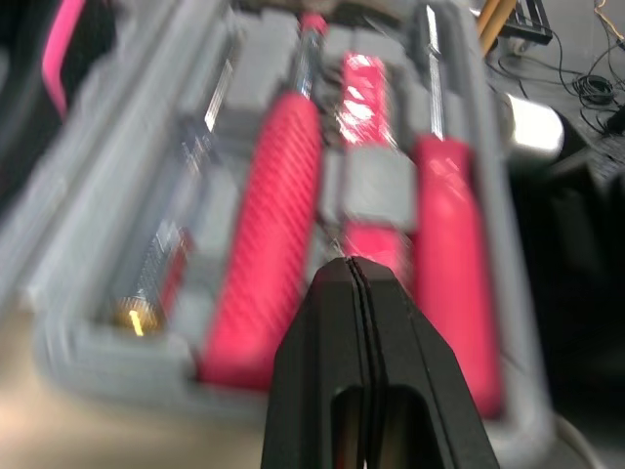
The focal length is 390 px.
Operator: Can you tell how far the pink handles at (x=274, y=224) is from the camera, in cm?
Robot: 10.9 cm
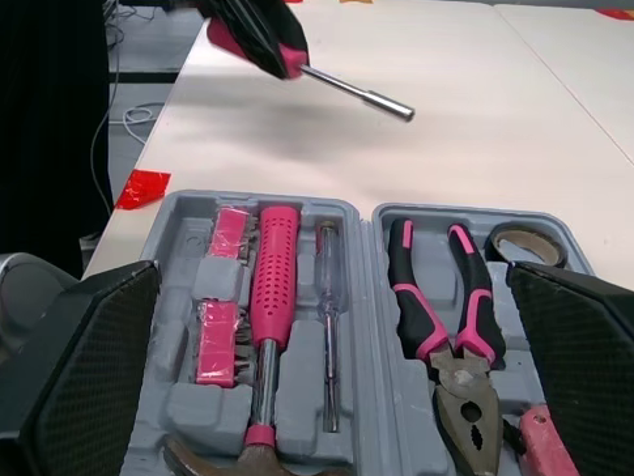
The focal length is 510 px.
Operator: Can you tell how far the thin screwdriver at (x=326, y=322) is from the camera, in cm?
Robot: 25.5 cm
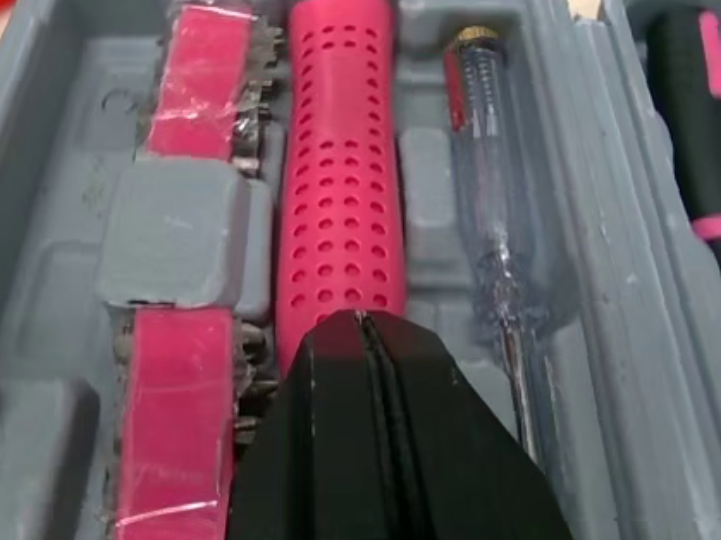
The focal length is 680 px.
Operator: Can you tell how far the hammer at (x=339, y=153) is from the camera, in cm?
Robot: 12.4 cm
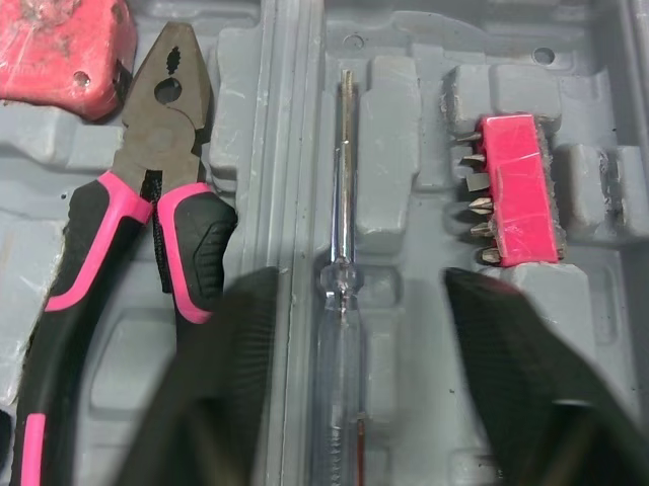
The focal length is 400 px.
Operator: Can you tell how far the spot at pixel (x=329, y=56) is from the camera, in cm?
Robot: 14.1 cm
